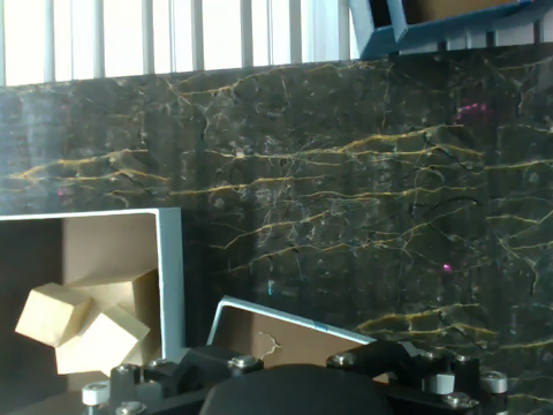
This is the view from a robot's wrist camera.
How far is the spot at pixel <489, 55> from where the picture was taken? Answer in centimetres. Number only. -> 42.3
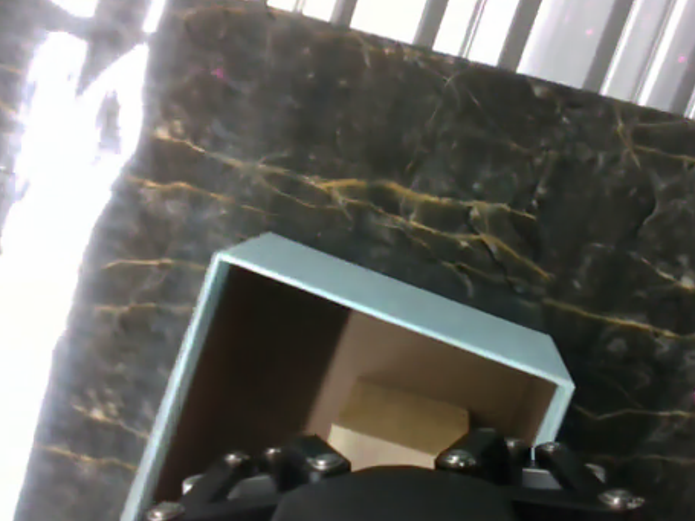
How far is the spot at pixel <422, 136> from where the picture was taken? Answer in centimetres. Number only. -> 32.1
